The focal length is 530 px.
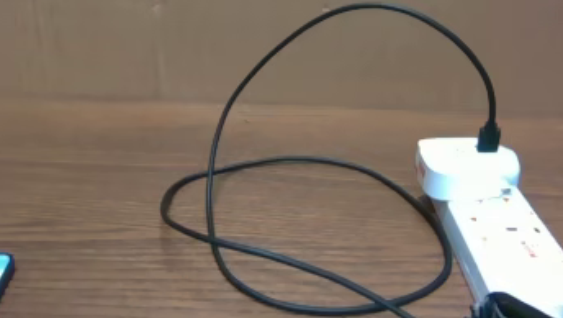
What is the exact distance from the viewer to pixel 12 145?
527mm

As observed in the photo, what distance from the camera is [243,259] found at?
0.39m

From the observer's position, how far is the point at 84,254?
38.4 centimetres

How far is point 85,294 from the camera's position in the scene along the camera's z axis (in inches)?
13.75

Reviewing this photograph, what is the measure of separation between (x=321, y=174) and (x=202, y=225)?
12.7 cm

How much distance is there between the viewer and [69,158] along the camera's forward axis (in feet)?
1.66

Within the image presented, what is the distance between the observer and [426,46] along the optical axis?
0.59 meters

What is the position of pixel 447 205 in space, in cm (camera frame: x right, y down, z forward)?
(12.0, 3.3, 40.8)

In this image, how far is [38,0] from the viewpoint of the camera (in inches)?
23.06

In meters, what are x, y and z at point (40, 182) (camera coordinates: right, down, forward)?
(-0.221, 0.022, 0.466)

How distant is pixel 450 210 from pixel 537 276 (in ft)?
0.25

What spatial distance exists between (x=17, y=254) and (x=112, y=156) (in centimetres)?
15.4

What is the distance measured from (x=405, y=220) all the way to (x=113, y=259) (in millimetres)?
226

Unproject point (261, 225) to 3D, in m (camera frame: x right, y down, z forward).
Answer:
(-0.017, 0.052, 0.424)

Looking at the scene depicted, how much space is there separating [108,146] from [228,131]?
0.413 feet

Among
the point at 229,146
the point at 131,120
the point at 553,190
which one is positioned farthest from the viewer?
the point at 131,120

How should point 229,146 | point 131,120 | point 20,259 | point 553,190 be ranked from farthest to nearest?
point 131,120, point 229,146, point 553,190, point 20,259

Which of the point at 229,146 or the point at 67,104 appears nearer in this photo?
the point at 229,146

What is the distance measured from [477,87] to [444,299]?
32.3 cm

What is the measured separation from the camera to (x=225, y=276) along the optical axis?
37.1 centimetres

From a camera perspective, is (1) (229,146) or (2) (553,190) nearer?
(2) (553,190)

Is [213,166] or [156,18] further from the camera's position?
[156,18]

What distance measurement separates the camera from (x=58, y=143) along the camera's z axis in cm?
53.3
